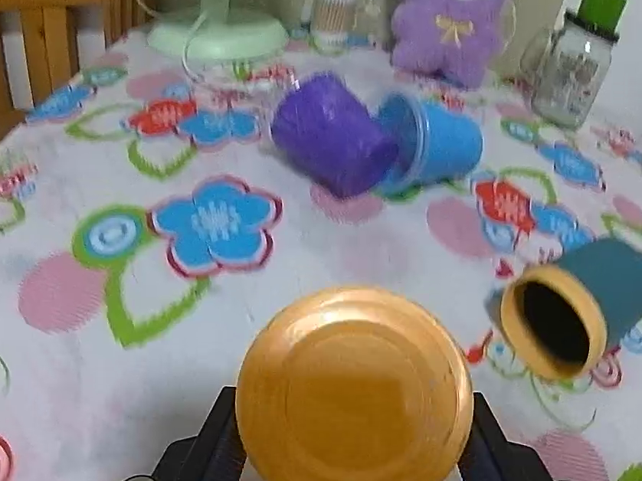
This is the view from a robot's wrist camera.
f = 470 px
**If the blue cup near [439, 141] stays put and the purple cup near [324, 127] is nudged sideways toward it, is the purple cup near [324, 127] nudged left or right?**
Right

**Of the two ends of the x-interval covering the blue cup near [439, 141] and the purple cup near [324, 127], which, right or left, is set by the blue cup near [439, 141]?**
Right

